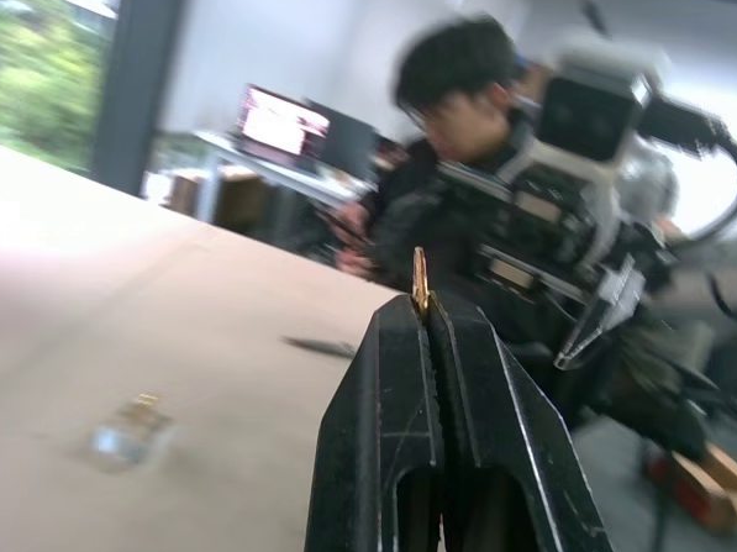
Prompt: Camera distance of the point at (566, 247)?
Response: Roughly 23.6 cm.

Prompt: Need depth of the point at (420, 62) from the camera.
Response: Roughly 87.0 cm.

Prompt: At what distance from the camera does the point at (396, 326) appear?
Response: Roughly 7.7 cm.

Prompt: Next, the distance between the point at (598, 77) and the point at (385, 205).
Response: Roughly 80.9 cm.

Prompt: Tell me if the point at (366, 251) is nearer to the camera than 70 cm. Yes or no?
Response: No.

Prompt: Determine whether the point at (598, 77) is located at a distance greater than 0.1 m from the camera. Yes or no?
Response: Yes.

